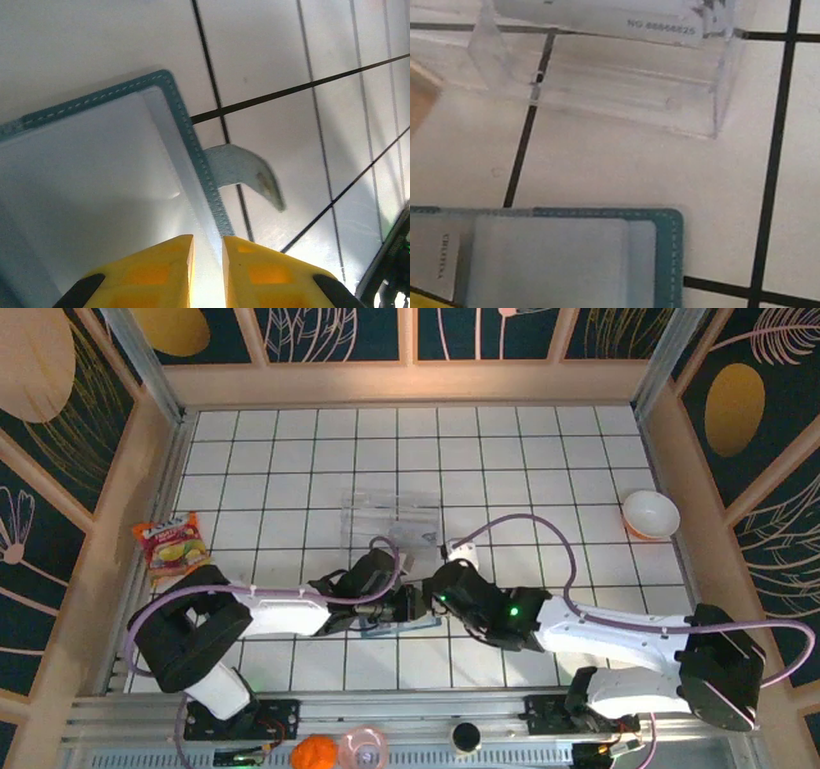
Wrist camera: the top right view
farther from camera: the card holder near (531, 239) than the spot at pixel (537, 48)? No.
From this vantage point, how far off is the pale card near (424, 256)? About 0.212 meters.
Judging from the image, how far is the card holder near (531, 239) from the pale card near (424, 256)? About 0.046 meters.
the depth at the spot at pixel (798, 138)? About 0.204 meters.
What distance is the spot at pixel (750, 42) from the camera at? About 0.221 meters.
